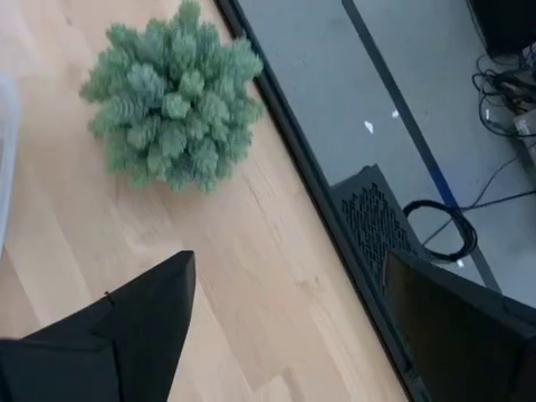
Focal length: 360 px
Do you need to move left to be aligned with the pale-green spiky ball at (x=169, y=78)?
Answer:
Yes
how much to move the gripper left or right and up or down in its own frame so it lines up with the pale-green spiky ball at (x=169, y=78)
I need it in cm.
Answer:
Go 7.6 cm to the left and 4.8 cm up.
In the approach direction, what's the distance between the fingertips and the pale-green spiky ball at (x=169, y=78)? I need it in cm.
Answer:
I'd say 19.5 cm.
